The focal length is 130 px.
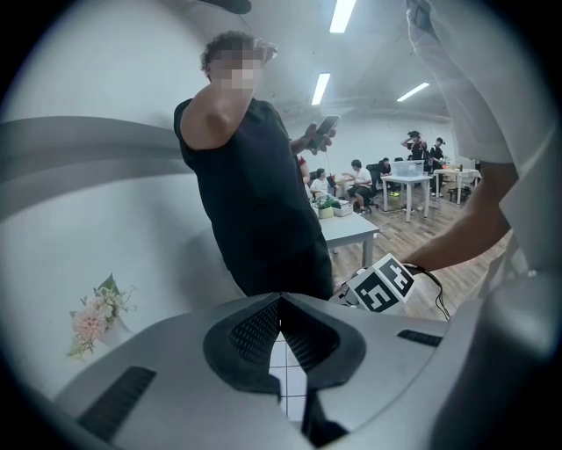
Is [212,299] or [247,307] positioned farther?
[212,299]

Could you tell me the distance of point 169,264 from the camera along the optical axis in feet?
1.592

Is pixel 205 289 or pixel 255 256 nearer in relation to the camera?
pixel 255 256

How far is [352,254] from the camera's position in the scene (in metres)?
1.685

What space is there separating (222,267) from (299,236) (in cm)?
69.2

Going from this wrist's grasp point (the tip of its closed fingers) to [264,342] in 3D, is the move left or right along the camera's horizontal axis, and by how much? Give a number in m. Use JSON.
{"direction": "left", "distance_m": 0.020}

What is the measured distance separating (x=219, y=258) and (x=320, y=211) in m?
0.811

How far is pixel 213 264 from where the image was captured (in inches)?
30.92

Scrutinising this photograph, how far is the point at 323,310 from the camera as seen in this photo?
0.070m

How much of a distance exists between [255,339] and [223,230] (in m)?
0.372

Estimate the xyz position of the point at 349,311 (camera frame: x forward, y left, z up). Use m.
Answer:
(0.067, -0.041, -0.052)

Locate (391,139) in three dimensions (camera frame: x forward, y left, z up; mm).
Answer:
(2763, -3178, 2505)

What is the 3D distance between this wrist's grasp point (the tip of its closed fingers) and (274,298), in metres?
0.021

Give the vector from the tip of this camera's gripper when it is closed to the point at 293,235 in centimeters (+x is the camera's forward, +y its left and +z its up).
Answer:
(31.1, -3.2, 2.1)

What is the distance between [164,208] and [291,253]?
2.022ft

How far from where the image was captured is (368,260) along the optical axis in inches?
29.60

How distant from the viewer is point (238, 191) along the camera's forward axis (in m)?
0.342

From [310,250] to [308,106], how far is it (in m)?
3.861

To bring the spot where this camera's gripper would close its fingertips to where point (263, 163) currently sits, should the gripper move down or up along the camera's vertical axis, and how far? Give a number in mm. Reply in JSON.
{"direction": "up", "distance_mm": 230}

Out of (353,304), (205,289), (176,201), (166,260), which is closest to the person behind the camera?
(353,304)

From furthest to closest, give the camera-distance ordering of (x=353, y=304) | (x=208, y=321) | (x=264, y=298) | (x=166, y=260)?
(x=166, y=260)
(x=353, y=304)
(x=264, y=298)
(x=208, y=321)

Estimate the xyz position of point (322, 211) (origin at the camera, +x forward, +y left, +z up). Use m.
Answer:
(0.970, -0.313, 0.109)

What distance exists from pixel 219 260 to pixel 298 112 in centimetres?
373.8

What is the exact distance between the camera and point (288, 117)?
2810mm

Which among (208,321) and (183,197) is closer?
(208,321)

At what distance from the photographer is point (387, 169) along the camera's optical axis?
2578 millimetres

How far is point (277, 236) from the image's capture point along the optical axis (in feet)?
1.321
